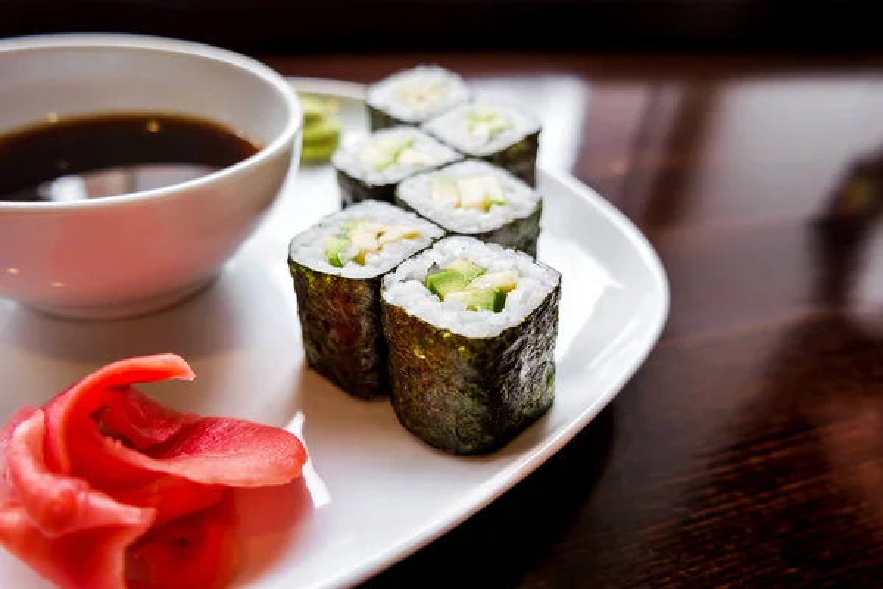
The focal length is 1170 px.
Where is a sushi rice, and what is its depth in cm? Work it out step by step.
Position in the image: (456, 314)
Edge pixels: (383, 287), (559, 281)
Size in pixels = sqrt((559 - 383)^2 + (287 - 281)^2) = 176 px
True size: about 2.8 cm
Distance = focal length * true size / size in pixels = 1170 * 2.8 / 176 = 18.6 cm
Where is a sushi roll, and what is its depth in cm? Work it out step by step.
Position in the image: (470, 343)
Edge pixels: (467, 454), (473, 237)
Size in pixels = sqrt((473 - 467)^2 + (454 - 237)^2) = 217 px
True size: about 3.4 cm
Distance = focal length * true size / size in pixels = 1170 * 3.4 / 217 = 18.3 cm
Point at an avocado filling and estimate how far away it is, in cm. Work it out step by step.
Position in the image: (364, 240)
Edge pixels: (325, 252), (418, 230)
Size in pixels = sqrt((418 - 325)^2 + (252 - 230)^2) = 96 px
True size: about 1.6 cm
Distance = focal length * true size / size in pixels = 1170 * 1.6 / 96 = 19.5 cm
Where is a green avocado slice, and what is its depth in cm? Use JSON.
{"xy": [481, 299], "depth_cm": 18.3}
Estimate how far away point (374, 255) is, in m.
0.196
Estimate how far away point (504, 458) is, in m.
0.181
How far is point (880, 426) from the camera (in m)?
0.209
